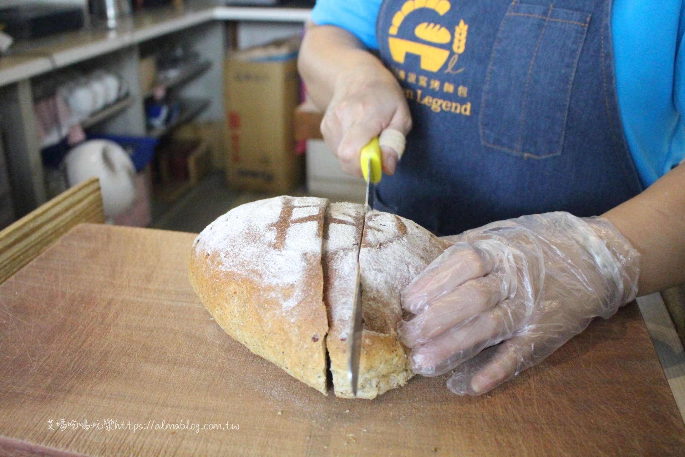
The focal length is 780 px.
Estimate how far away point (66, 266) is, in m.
0.834
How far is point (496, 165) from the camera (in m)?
0.862
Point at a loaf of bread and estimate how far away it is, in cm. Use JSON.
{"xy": [313, 285], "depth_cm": 70.5}
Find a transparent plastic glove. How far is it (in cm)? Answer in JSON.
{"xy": [515, 296], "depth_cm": 71.7}
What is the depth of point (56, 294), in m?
0.801
